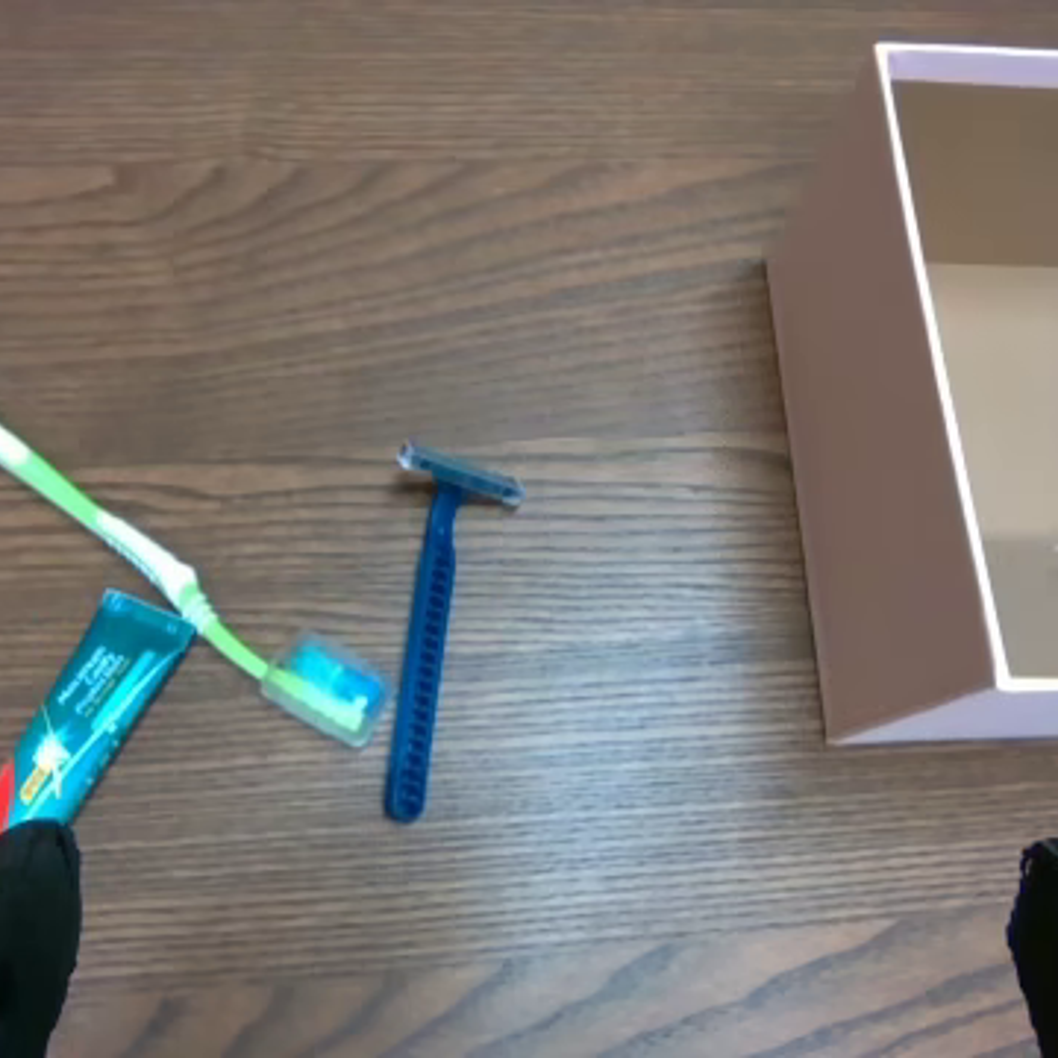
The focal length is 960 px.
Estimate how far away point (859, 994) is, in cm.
27.9
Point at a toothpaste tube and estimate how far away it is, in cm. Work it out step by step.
Pixel: (133, 645)
Edges: (37, 714), (110, 758)
Span in pixels = sqrt((110 - 37)**2 + (758 - 714)**2) = 85 px
Real span ~ 2.5 cm
Distance from the camera = focal length * real span / span in pixels = 960 * 2.5 / 85 = 28.2 cm
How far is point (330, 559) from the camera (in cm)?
30.7
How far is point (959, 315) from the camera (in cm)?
36.1
